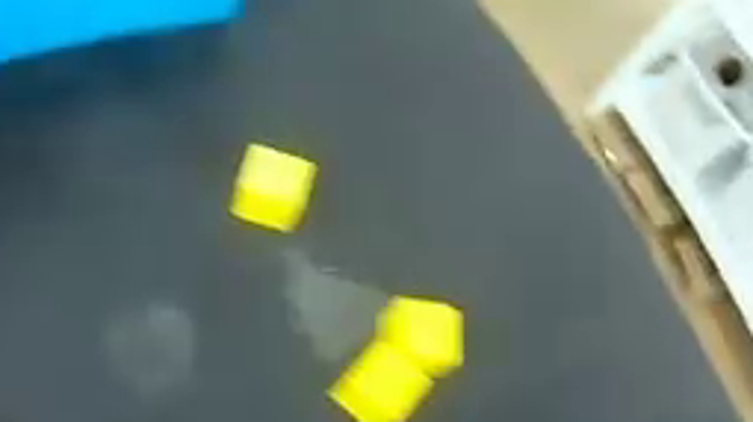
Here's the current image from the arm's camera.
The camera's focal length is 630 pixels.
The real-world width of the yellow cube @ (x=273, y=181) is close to 39 millimetres.
